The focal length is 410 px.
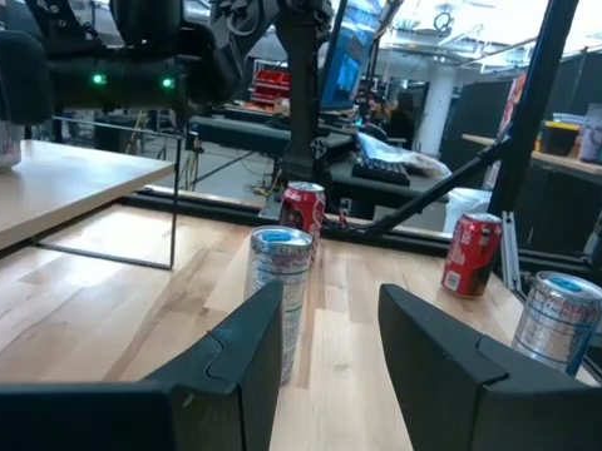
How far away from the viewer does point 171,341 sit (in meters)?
0.40

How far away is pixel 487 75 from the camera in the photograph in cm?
423.8

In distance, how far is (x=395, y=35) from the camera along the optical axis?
4334 mm

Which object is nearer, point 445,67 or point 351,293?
point 351,293

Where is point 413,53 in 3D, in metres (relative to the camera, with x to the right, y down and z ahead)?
(1.169, -1.794, 4.239)

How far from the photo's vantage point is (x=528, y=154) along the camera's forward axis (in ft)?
2.32

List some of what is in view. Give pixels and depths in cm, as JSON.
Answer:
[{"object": "shelf", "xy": [4, 207], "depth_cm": 27.4}]

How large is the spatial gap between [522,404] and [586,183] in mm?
2910

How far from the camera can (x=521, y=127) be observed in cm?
69.6

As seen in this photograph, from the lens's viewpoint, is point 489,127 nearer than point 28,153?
No

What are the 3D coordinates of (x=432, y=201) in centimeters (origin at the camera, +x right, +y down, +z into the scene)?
(24.3, -4.5, 75.5)

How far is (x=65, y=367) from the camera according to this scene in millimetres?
342

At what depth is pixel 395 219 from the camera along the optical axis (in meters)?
0.77

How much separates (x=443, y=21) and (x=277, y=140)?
393.6 centimetres

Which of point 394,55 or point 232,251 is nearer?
point 232,251

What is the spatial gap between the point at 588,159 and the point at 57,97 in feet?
8.59

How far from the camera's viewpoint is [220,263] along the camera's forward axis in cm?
59.5

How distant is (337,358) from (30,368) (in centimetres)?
27.8
